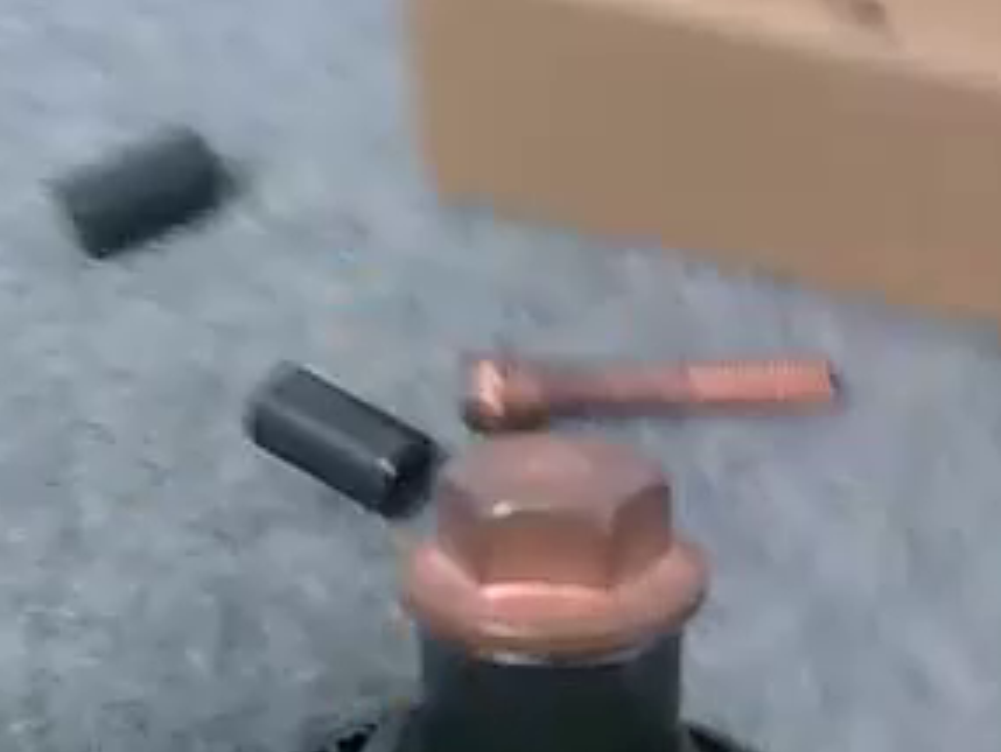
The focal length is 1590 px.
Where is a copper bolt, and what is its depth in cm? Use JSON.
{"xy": [516, 393], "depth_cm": 30.9}
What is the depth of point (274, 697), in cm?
28.1
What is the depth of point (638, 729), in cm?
11.5
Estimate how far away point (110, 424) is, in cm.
31.8
